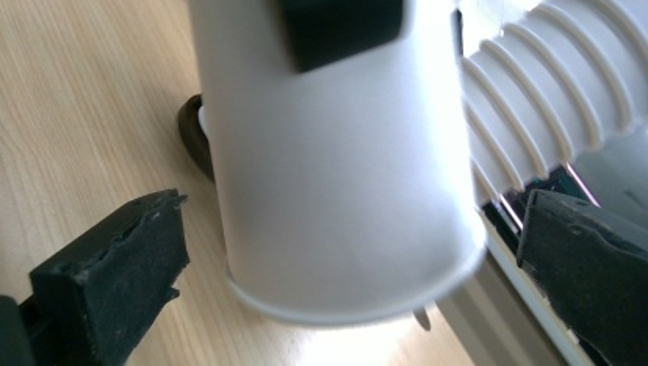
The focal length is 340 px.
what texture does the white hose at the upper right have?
Ridged rings along its length
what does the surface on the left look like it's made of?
Wood or wood laminate
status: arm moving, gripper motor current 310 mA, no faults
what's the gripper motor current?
The gripper motor current is 310 mA.
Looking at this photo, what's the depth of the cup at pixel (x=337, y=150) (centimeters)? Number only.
6.9
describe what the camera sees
A pale, smooth, tapered cylindrical object is close to the camera between two dark gripper fingers, with a wood-look surface and a ribbed white hose behind it.
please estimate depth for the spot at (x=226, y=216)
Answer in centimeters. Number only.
9.9
